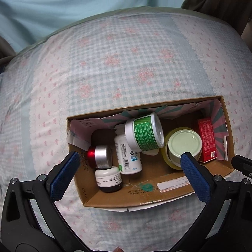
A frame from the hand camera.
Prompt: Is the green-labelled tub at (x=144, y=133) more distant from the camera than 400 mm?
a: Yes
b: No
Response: b

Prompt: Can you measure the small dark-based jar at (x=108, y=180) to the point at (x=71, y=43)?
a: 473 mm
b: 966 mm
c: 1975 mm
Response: a

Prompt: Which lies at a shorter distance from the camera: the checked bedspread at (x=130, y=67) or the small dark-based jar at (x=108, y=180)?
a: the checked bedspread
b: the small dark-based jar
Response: b

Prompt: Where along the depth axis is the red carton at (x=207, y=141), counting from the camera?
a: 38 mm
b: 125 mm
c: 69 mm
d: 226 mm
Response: d

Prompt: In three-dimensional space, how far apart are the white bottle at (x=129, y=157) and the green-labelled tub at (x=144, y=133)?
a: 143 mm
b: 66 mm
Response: b

